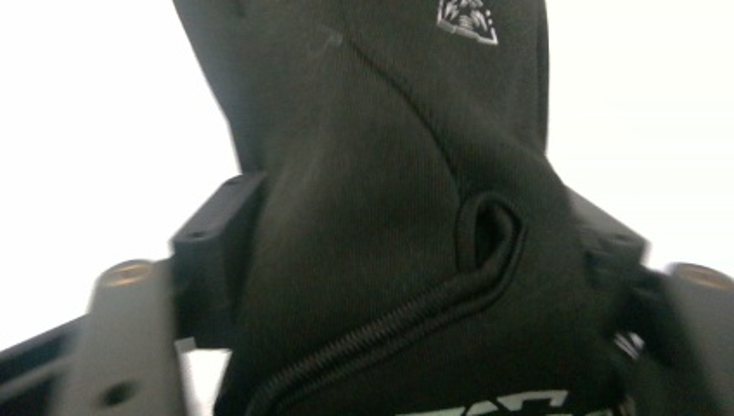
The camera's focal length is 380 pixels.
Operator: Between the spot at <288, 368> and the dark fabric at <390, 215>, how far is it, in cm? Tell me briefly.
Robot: Approximately 3.3cm.
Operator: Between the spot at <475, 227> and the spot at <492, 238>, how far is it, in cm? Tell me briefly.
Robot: Approximately 0.4cm.
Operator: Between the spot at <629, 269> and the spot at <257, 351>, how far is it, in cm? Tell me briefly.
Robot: Approximately 7.3cm.
